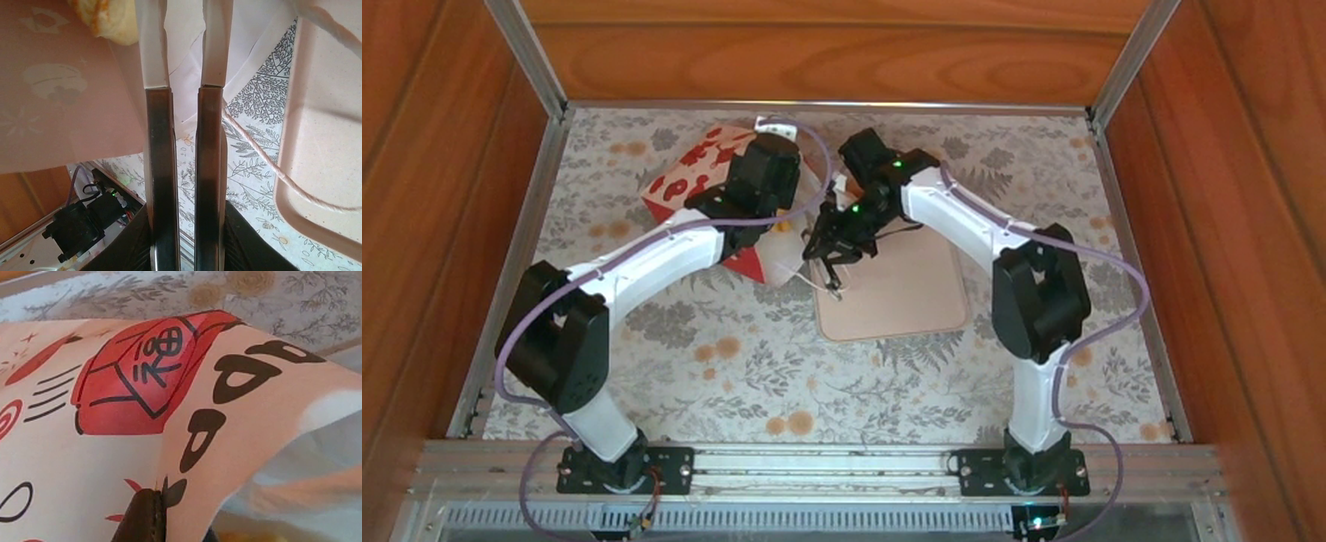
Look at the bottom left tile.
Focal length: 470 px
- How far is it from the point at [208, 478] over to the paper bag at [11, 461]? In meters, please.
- 0.091 meters
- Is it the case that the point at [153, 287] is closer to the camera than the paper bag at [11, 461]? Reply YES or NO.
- NO
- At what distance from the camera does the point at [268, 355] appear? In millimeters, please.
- 112 millimeters
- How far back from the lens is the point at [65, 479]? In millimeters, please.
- 139 millimeters
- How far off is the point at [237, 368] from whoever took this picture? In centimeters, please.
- 11.4 centimeters
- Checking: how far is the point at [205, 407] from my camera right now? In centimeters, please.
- 11.0 centimeters
